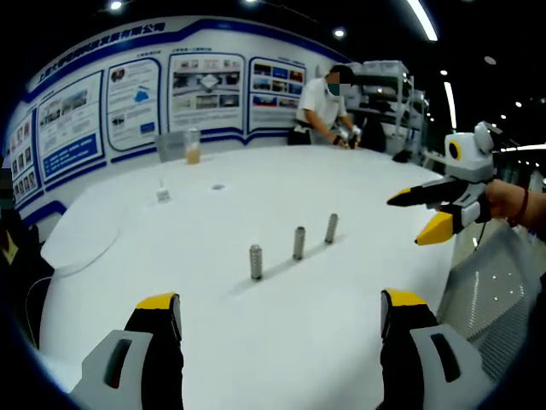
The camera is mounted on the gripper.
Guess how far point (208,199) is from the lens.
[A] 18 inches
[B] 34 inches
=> [A]
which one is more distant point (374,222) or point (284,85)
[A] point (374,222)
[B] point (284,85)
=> [B]
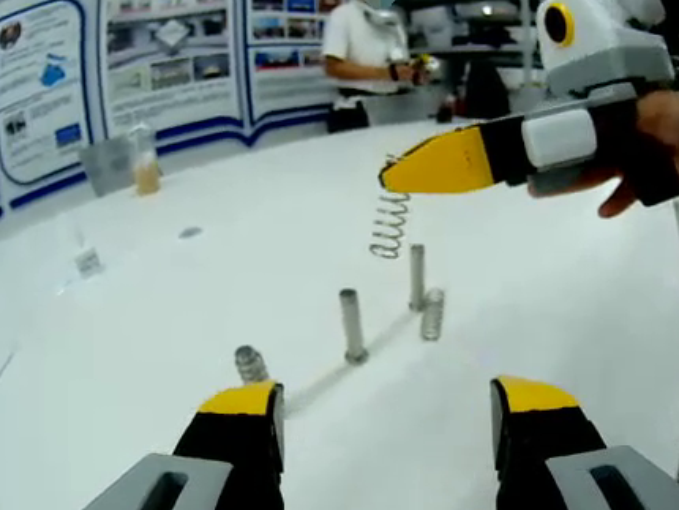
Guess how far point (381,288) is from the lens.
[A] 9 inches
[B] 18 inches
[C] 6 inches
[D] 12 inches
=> [D]
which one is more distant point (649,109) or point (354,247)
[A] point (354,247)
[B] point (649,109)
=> [A]
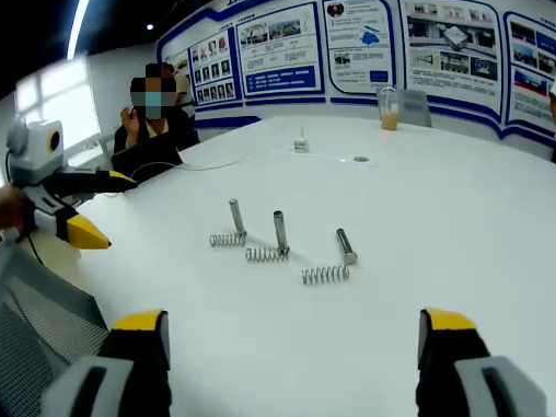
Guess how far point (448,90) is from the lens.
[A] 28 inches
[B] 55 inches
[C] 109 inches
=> [B]
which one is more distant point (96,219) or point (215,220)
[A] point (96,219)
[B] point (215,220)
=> [A]
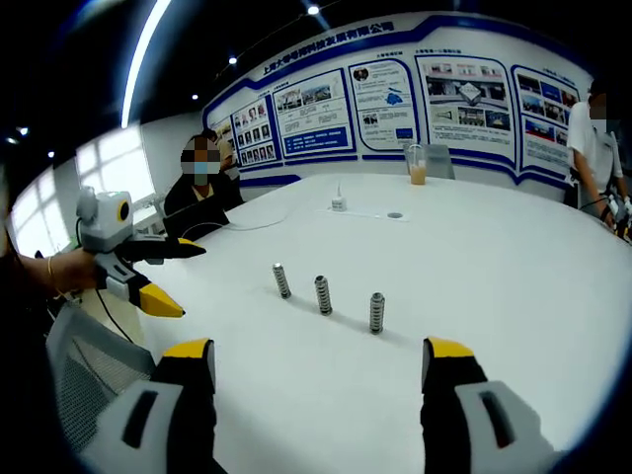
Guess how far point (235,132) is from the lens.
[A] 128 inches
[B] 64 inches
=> [A]
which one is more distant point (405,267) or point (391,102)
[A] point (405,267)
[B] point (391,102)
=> [B]
